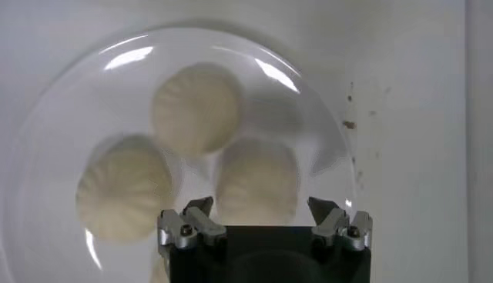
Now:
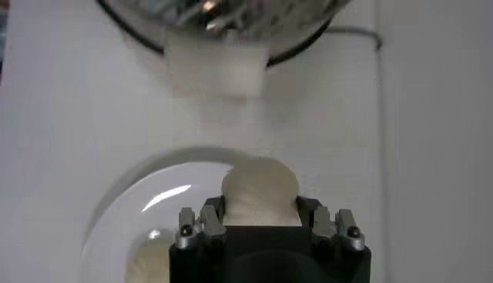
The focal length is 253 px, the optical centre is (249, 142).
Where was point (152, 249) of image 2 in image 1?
[132, 166]
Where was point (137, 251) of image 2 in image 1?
[106, 169]
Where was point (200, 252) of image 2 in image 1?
on the gripper
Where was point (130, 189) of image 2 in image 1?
[87, 62]
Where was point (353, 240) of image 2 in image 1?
on the gripper
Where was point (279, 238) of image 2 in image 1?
on the gripper
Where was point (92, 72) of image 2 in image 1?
out of view
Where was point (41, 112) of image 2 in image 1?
out of view
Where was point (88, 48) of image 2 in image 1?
out of view
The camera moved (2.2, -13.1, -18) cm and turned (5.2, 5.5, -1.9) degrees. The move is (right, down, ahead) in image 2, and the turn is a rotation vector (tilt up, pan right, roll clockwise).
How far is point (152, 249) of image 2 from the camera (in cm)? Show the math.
Match in image 1: (132, 166)
Lens distortion: small
Corrected for the turn = (132, 166) rotated by (-5.2, -5.5, 1.9) degrees = (98, 187)
Shift in y = 187 − 249 = -62 px
Pixels from centre = 187 − 142 = 45 px
Depth = (focal length × move down − pixels from centre × move ahead) / shift = (253 × (-13.1) − 45 × (-18)) / (-62) = (-3314.3 − (-810)) / (-62) = -2504.3 / (-62) = 40.4 cm
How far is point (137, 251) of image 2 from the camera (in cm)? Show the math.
Match in image 1: (106, 169)
Lens distortion: small
Corrected for the turn = (106, 169) rotated by (-5.2, -5.5, 1.9) degrees = (68, 189)
Shift in x = 68 − 137 = -69 px
Pixels from centre = 68 − 249 = -181 px
Depth = (focal length × move right − pixels from centre × move ahead) / shift = (253 × 2.2 − (-181) × (-18)) / (-69) = (556.6 − 3258) / (-69) = -2701.4 / (-69) = 39.2 cm
